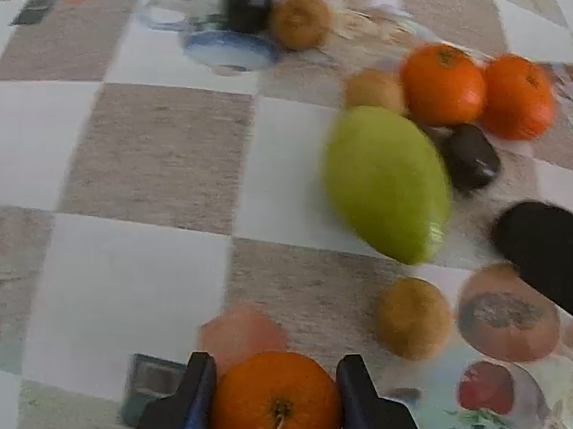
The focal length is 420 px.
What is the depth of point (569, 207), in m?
0.164
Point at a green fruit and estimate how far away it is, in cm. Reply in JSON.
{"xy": [387, 187], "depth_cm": 12.0}
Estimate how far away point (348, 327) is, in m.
0.139
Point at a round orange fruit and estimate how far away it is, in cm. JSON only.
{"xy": [277, 403], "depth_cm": 9.8}
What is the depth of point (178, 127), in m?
0.156
